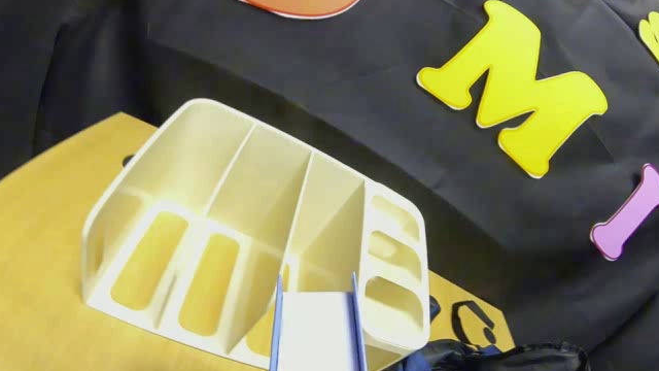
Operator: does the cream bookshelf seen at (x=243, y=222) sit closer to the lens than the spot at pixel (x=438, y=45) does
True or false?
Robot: True
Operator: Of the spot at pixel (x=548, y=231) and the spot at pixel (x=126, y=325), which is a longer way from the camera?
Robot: The spot at pixel (x=548, y=231)
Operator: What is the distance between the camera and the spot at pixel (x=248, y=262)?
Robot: About 41.7 cm
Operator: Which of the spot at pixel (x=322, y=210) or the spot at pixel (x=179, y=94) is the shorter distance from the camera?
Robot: The spot at pixel (x=322, y=210)
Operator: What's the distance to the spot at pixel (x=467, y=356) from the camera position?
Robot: About 42.5 cm
